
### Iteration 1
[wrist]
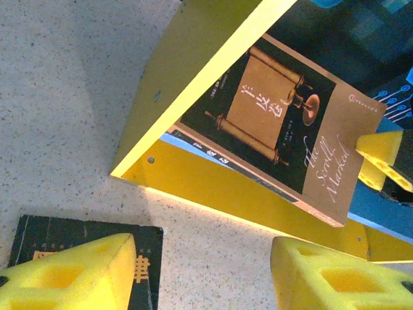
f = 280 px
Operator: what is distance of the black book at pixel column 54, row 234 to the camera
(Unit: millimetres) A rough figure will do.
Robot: Approx. 278 millimetres
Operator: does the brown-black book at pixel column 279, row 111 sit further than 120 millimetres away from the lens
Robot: Yes

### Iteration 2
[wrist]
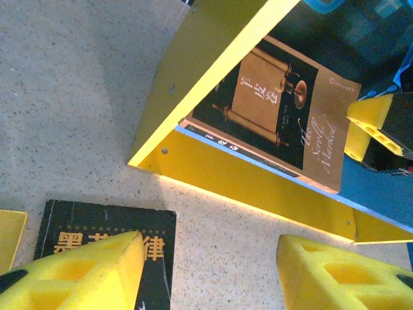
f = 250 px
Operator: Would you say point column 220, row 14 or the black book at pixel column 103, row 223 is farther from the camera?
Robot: The black book at pixel column 103, row 223
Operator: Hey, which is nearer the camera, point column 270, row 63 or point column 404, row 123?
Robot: Point column 404, row 123
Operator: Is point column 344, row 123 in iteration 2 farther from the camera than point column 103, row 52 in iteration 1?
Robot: No
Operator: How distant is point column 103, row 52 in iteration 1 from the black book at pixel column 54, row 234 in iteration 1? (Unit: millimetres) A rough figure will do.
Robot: Approx. 256 millimetres
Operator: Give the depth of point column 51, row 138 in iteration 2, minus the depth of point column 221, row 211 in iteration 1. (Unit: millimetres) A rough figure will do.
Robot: -99 millimetres
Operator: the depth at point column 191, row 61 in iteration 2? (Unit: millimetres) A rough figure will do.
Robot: Approx. 218 millimetres
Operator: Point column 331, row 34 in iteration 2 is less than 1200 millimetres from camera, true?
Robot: Yes
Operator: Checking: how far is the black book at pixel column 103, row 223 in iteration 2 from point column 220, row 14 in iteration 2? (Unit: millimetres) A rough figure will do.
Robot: Approx. 244 millimetres
